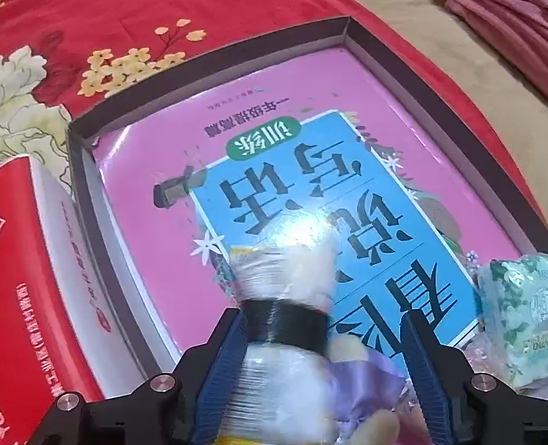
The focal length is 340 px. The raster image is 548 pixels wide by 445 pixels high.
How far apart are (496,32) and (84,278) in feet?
1.317

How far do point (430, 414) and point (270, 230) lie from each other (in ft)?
0.432

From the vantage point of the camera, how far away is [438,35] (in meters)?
0.284

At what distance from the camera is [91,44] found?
0.262 metres

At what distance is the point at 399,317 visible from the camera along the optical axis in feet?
0.558

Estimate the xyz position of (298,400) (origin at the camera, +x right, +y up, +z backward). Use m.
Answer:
(0.007, -0.066, -0.114)

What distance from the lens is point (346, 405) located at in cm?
12.7

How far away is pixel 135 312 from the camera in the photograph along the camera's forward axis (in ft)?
0.531

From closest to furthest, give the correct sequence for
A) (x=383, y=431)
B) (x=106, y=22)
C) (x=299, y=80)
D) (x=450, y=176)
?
(x=383, y=431) → (x=450, y=176) → (x=299, y=80) → (x=106, y=22)

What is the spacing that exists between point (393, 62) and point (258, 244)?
0.532ft

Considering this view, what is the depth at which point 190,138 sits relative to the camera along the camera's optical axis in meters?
0.212

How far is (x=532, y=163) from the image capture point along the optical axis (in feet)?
0.733

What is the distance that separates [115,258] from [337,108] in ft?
0.561

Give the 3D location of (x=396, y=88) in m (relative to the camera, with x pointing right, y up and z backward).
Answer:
(0.088, 0.100, -0.228)

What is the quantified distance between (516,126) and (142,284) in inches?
12.37

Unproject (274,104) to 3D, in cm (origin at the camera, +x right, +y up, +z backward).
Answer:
(-0.1, 8.0, -22.5)

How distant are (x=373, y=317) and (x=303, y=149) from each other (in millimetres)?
110

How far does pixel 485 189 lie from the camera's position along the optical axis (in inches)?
7.64

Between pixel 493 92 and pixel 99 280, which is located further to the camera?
pixel 493 92

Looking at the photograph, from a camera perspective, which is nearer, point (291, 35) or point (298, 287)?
point (298, 287)

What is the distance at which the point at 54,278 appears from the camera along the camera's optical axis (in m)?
0.104

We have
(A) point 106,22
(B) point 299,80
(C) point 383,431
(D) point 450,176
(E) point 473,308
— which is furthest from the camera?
(A) point 106,22

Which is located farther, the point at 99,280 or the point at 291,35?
the point at 291,35
